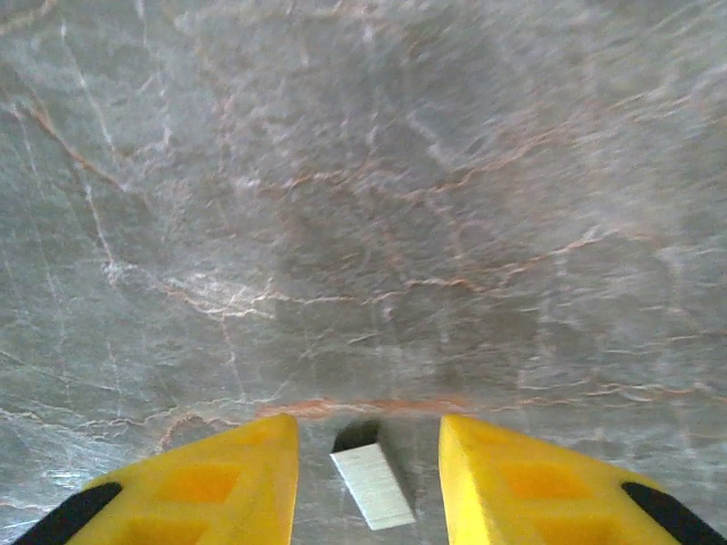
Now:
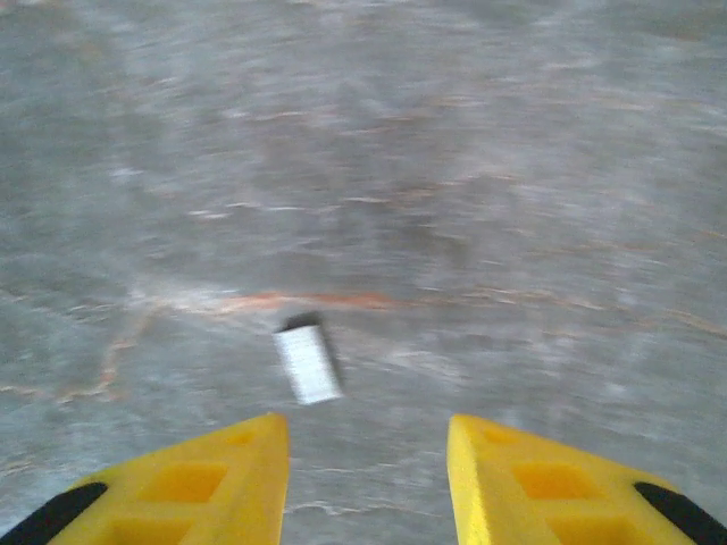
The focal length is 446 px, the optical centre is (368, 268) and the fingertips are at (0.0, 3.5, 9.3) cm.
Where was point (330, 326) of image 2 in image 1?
[396, 436]
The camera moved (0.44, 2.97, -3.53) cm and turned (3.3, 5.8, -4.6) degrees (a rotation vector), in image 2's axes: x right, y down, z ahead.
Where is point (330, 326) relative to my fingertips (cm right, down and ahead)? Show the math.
Match in image 1: (396, 436)
Lens distortion: small
Corrected for the turn = (396, 436) rotated by (-3.3, -5.8, 4.6) degrees = (336, 466)
Shift in y = 466 - 326 = 140 px
Pixels from centre = 466 - 268 = 198 px
Depth = (focal length * move down - pixels from centre * move ahead) / shift = (446 * 2.97 - 198 * (-3.53)) / 140 = (1324.62 - (-698.94)) / 140 = 2023.56 / 140 = 14.5 cm
Right of the camera = (x - centre x) * depth / focal length = (330 - 368) * 14.5 / 446 = -1.2 cm
Down from the camera = (y - centre y) * depth / focal length = (326 - 268) * 14.5 / 446 = 1.9 cm
From the fingertips = (right, down, depth) - fingertips = (-1.2, 1.9, 14.5) - (0.0, 3.5, 9.3) = (-1.2, -1.6, 5.2) cm
If I closed now, would that point be between the fingertips? no
